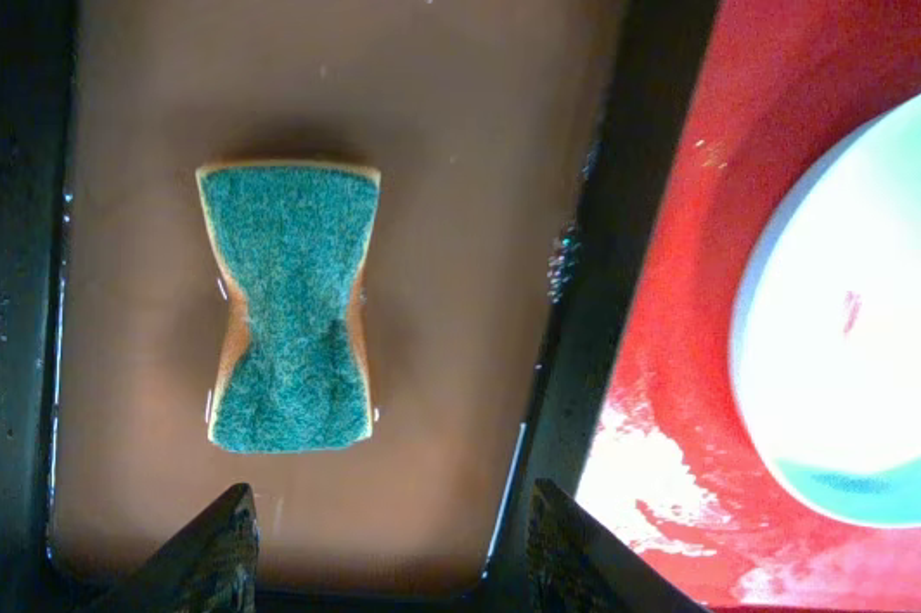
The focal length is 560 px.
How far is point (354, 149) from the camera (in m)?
0.186
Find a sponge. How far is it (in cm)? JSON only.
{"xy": [288, 307], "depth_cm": 16.9}
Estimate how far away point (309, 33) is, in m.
0.175
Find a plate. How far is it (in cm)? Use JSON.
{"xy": [863, 348], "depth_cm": 23.8}
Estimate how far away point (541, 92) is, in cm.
19.0
